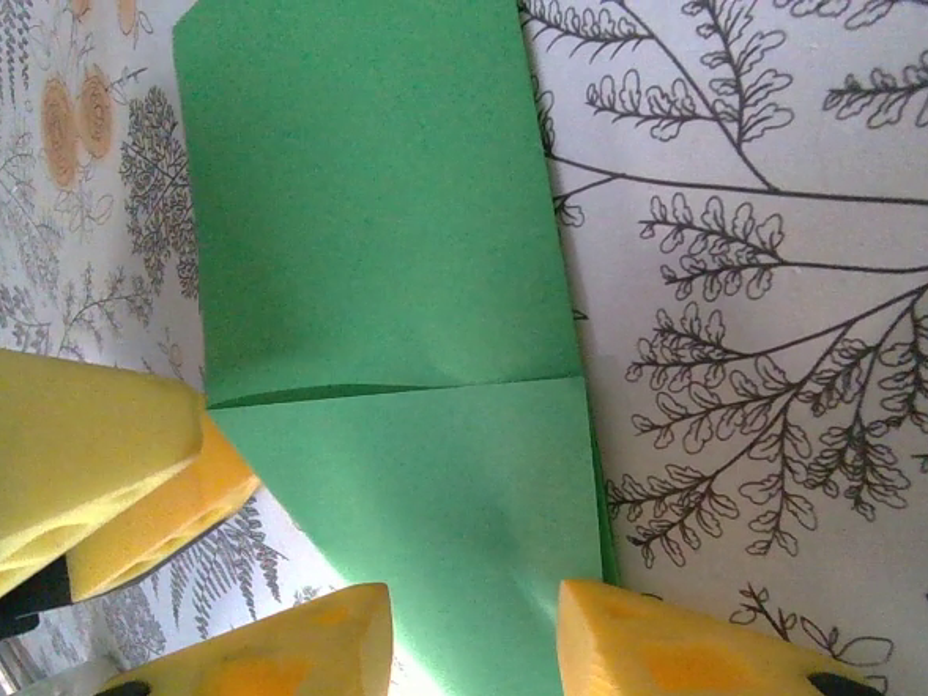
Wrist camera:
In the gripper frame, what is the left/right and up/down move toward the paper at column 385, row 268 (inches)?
To center the paper at column 385, row 268 on the tool axis, the gripper moves 0.6 inches to the left and 1.6 inches up.

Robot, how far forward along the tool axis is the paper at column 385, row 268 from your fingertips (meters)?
0.044 meters.

